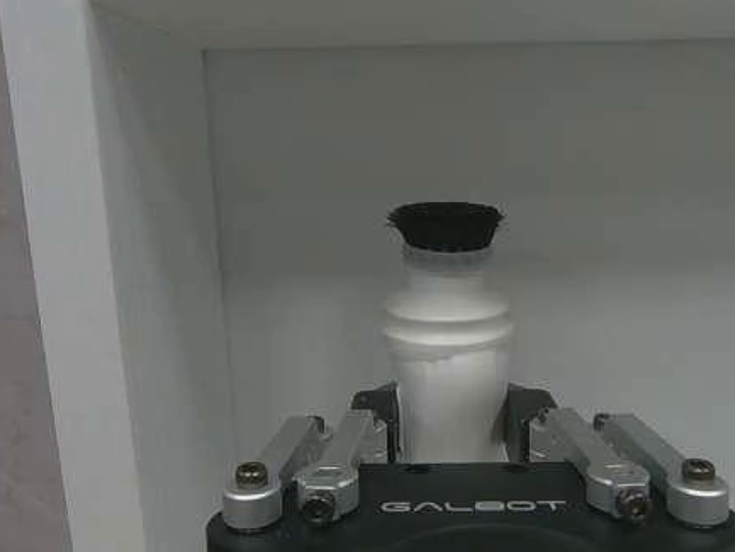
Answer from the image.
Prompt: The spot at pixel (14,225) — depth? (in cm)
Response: Looking through the camera, the spot at pixel (14,225) is about 25.3 centimetres away.

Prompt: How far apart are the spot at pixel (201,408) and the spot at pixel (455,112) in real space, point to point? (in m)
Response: The estimated distance from the spot at pixel (455,112) to the spot at pixel (201,408) is 0.126 metres.

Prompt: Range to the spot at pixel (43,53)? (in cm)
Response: Measured from the camera, the spot at pixel (43,53) is 13.7 centimetres away.

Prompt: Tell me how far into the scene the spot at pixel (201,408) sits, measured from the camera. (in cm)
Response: The spot at pixel (201,408) has a depth from the camera of 20.5 centimetres.

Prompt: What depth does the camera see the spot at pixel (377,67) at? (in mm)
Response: From where the picture was taken, the spot at pixel (377,67) is about 221 millimetres away.

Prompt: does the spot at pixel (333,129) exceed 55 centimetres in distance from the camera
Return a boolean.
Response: false

